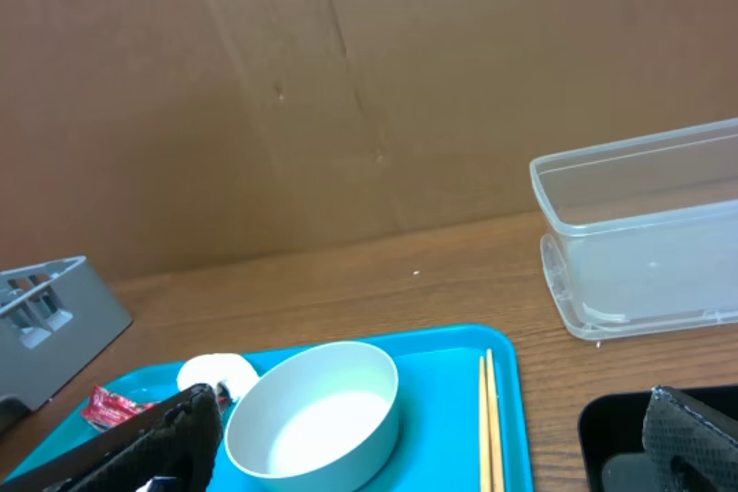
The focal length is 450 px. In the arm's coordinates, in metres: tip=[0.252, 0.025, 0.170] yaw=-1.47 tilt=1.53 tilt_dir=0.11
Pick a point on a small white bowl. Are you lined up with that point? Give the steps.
Small white bowl: at (314, 421)
Where the gripper would land if it went straight down: below the image
Gap right in the image ≈ -0.136 m
Gap up in the image ≈ 0.179 m
Image right, in the arm's axes = (cos(yaw), sin(yaw)) = (cos(-1.47), sin(-1.47)) = (0.101, -0.995)
Image up, in the arm's axes = (-sin(yaw), cos(yaw)) = (0.995, 0.101)
Move = gap right × image right + gap up × image up = -0.136 × (0.101, -0.995) + 0.179 × (0.995, 0.101) = (0.164, 0.153) m
Goal = tip + move = (0.252, 0.025) + (0.164, 0.153) = (0.416, 0.178) m
Distance to move = √(0.164² + 0.153²) = 0.224 m
Lined up (within 0.02 m)? 0.224 ≥ 0.02, so no
